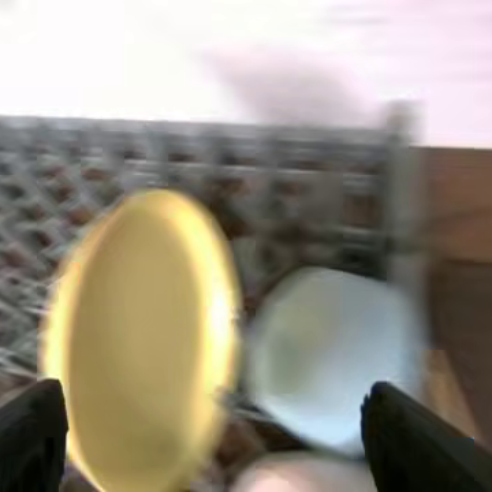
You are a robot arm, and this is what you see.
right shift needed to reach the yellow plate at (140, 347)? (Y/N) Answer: N
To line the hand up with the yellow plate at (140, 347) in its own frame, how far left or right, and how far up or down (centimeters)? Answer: Left by 4.4 cm, down by 9.9 cm
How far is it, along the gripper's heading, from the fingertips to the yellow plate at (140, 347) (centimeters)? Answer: Roughly 14.1 cm
